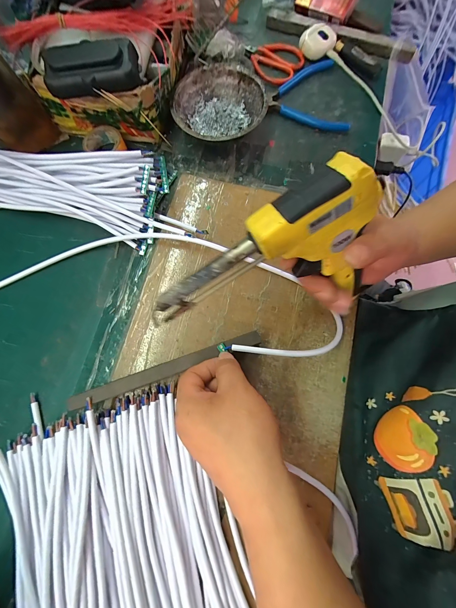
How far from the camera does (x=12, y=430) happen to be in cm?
28.3

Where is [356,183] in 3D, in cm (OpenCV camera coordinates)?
(7.8, -7.3, 15.4)

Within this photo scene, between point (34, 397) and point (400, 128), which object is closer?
point (34, 397)

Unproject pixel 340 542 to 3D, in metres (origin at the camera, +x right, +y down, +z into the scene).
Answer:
(0.125, 0.266, 0.282)

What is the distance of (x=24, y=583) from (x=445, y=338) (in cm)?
43.6

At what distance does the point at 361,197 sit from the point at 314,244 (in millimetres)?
40

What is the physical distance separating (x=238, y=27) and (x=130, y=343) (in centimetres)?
54.3

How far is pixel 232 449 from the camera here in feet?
0.583

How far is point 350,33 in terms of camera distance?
399 mm

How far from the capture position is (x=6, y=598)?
9.87 inches

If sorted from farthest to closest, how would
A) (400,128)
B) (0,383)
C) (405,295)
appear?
1. (400,128)
2. (405,295)
3. (0,383)

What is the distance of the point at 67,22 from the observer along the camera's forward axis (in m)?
0.317

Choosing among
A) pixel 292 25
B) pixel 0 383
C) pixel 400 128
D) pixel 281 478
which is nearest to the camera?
pixel 281 478

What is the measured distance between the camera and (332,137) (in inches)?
14.39

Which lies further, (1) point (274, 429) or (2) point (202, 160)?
(2) point (202, 160)

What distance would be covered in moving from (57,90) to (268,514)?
1.541 feet

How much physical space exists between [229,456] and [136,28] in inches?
18.66

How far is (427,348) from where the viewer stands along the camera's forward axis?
0.230 m

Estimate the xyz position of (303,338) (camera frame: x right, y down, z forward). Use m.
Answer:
(0.089, 0.040, 0.300)

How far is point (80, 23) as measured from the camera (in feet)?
1.034

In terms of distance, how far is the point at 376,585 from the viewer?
21.2 cm

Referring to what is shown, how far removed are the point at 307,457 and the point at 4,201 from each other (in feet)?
1.588

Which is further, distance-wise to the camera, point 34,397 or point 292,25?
point 292,25
